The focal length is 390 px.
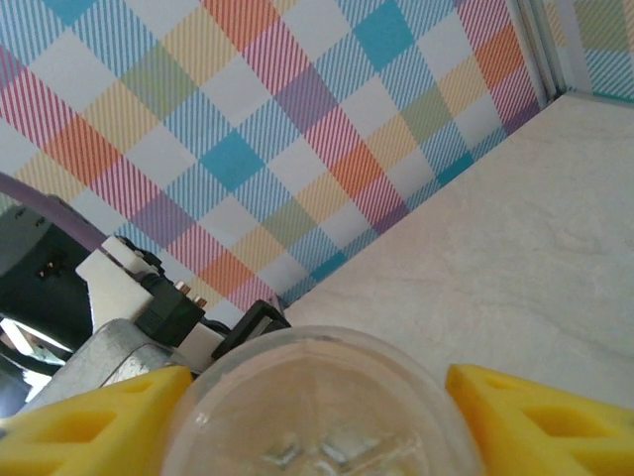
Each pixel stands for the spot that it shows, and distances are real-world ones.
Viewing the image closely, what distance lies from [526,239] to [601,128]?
0.808 feet

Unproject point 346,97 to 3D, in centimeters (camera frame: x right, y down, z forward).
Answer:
(6.2, -25.9, 71.0)

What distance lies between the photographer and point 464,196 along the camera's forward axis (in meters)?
0.726

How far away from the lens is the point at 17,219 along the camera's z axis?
19.2 cm

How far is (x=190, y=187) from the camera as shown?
71.8 centimetres

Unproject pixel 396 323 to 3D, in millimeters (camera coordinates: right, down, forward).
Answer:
(137, 136, 630)

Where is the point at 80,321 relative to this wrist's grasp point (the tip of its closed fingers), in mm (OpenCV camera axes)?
(-118, 7, 102)

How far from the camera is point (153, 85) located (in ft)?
2.047

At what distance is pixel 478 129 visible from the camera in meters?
0.813

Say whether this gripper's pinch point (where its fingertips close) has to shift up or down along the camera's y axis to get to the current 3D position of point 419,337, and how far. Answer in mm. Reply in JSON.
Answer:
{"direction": "down", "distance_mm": 113}

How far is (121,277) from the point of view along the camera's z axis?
19.0 centimetres

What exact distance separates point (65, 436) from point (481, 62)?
856mm

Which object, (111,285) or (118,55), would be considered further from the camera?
(118,55)

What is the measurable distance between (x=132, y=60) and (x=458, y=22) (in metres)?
0.563

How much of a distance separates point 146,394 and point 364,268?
70.2 centimetres

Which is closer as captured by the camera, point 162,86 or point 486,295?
point 486,295

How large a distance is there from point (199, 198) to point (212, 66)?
9.18 inches

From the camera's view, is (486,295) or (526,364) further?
(486,295)

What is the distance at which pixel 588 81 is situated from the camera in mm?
713

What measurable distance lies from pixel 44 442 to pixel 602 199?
2.226 ft

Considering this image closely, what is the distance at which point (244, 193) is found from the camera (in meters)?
0.750

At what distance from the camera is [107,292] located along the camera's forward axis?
0.185m

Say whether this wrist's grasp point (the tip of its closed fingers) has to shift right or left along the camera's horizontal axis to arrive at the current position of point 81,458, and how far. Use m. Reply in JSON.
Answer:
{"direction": "left", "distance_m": 0.035}

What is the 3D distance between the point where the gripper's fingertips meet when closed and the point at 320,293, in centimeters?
70.5

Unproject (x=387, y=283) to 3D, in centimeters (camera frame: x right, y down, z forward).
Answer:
(13.5, 7.8, 69.9)

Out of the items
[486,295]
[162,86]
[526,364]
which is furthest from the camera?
[162,86]

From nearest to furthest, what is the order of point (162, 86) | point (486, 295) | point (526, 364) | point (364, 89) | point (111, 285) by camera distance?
point (111, 285) < point (526, 364) < point (486, 295) < point (162, 86) < point (364, 89)
